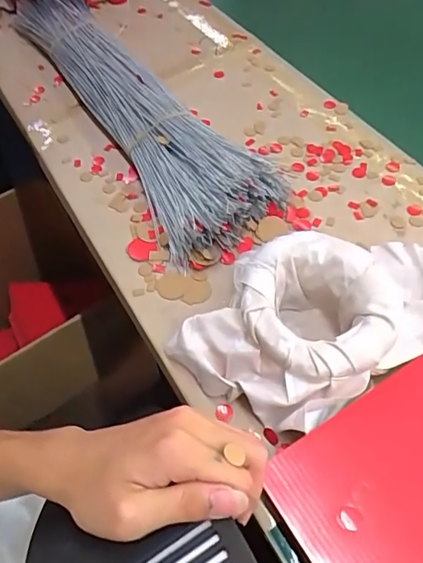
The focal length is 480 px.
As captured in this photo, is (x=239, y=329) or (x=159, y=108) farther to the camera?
(x=159, y=108)

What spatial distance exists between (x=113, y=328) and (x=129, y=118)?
593 mm

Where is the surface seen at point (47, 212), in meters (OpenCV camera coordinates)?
(-0.331, -0.139, 0.957)

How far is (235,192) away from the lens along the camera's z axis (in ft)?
1.49

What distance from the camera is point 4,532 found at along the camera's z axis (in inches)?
16.47

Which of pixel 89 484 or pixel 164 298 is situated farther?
pixel 164 298

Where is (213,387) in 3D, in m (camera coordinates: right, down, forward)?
(0.001, 0.082, 0.374)

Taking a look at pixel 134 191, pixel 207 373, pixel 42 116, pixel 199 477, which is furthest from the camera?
pixel 42 116

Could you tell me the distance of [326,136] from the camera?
1.783 ft

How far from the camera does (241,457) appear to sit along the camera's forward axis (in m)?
0.27

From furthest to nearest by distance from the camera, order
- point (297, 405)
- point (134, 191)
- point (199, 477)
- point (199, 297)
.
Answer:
point (134, 191), point (199, 297), point (297, 405), point (199, 477)

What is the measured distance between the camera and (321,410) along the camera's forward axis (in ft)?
1.16

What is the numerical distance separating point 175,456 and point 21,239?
87.1cm

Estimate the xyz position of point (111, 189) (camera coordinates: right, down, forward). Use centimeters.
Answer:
(-10.9, -10.0, 51.7)

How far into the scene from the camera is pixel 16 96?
24.26 inches

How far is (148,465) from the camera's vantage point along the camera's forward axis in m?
0.25

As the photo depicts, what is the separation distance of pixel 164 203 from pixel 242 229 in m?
0.08

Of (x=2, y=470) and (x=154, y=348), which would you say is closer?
(x=2, y=470)

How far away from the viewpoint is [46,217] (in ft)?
3.16

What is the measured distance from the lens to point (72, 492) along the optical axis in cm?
27.2

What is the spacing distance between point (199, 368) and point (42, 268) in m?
0.76

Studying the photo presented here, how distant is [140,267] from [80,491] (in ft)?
0.75

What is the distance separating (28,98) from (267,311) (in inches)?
18.51
